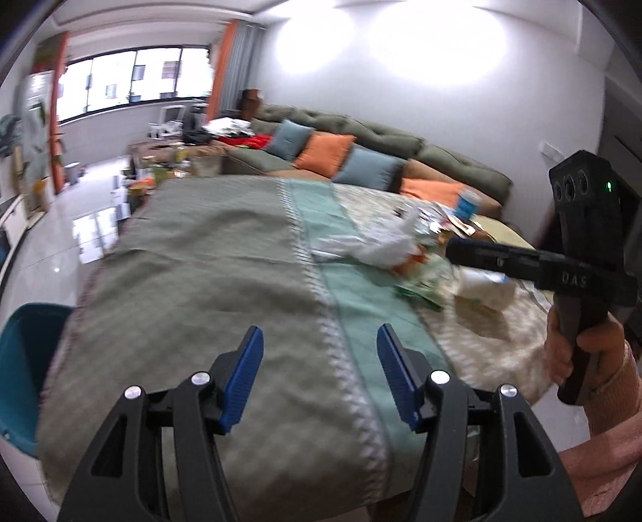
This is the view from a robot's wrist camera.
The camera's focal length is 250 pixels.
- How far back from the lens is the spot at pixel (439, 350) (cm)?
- 18.6 centimeters
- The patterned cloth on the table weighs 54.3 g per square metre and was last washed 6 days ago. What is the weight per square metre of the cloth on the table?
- The cloth weighs 54.3 g per square metre.
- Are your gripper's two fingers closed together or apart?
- They are apart, with nothing held between them.
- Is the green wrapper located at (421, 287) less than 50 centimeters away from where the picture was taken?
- yep
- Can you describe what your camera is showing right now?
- My blue-tipped gripper is in front of a cloth-covered table with clutter at its far right end, in a bright living room with a green and orange sofa behind it and a person's hand holding a black device on the right.
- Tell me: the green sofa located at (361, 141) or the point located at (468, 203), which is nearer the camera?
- the point located at (468, 203)
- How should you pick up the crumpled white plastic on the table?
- Pinch it gently and lift slowly, without dragging nearby items.
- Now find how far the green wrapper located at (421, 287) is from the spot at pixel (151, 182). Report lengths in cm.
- 121.3 centimeters
